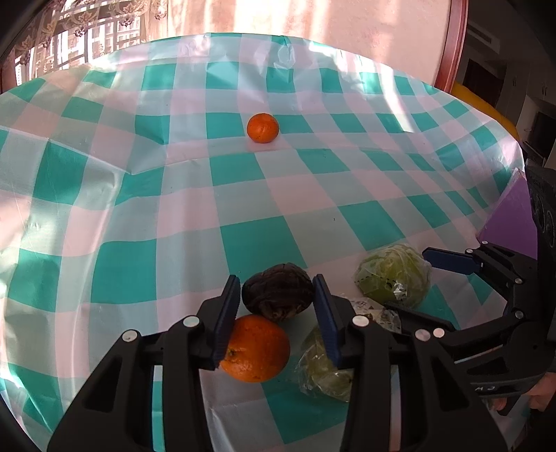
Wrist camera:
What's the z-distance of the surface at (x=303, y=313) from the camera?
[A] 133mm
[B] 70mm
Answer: [A] 133mm
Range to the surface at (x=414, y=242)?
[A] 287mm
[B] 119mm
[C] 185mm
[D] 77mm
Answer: [C] 185mm
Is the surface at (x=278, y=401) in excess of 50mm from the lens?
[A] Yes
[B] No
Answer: [A] Yes
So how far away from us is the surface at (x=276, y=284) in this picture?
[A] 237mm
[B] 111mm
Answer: [B] 111mm
